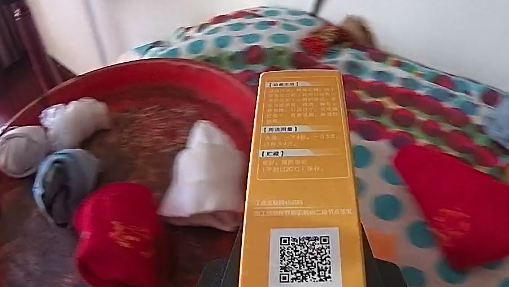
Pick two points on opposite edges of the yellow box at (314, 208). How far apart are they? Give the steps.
Physical size ~ 3.0 cm
Edge pixels: (245, 208), (357, 208)
Size in the image = 357 - 245 = 112 px
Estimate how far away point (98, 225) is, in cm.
17.6
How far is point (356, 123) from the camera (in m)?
0.323
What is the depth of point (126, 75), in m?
0.355
